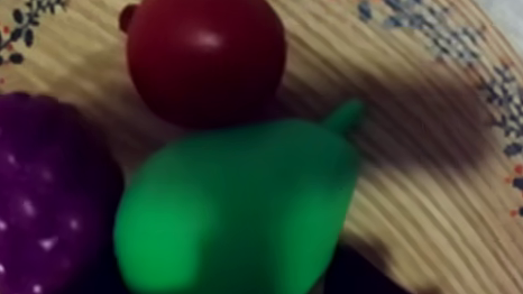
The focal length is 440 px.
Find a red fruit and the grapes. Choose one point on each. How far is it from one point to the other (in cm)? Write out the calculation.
Red fruit: pixel (201, 48), depth ~ 11.9 cm
Grapes: pixel (28, 205), depth ~ 13.1 cm
Offset across the image ~ 7.3 cm
Depth offset = 13.1 - 11.9 = 1.2 cm
Distance = sqrt(offset across the image**2 + depth offset**2) = sqrt(7.3**2 + 1.2**2) = 7.4 cm
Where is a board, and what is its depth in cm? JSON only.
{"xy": [471, 233], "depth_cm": 15.0}
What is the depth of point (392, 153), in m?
0.154
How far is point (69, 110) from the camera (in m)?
0.159
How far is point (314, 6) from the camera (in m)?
0.150
